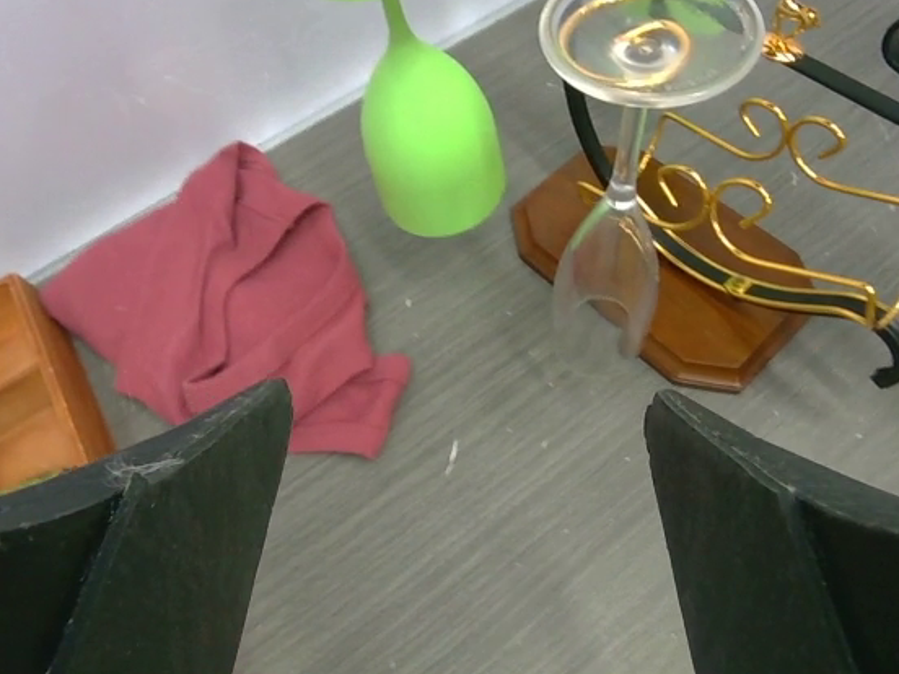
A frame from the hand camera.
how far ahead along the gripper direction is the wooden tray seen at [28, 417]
approximately 151 millimetres

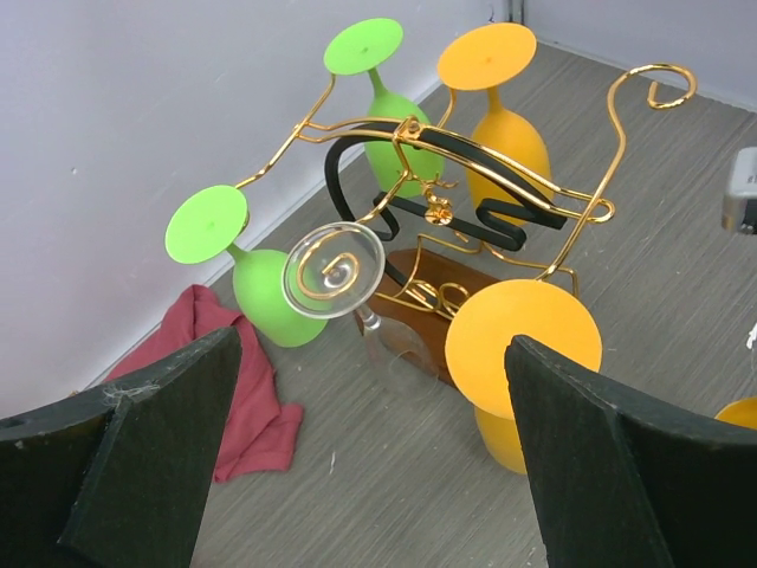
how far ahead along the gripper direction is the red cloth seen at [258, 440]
approximately 117 millimetres

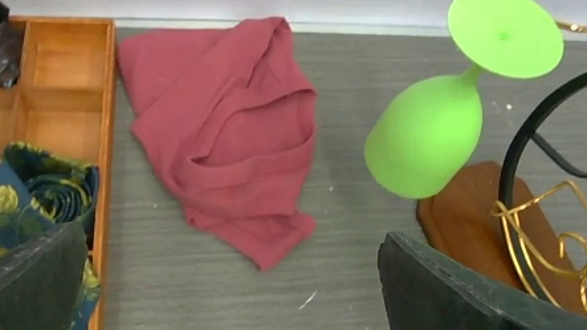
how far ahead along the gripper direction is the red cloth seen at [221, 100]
approximately 326 millimetres

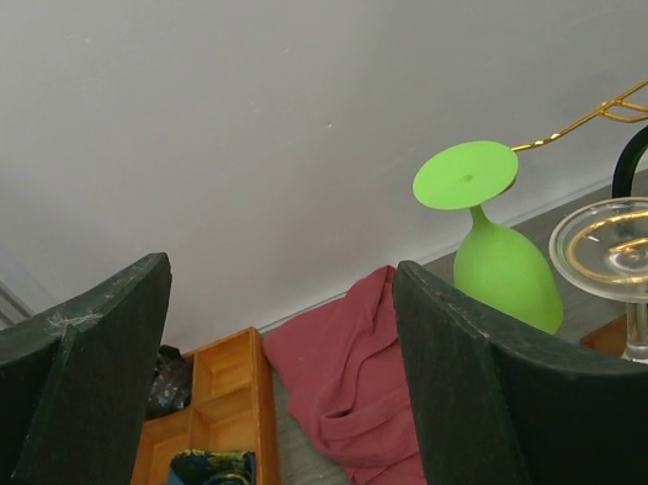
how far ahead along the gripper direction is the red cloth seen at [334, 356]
approximately 146 millimetres

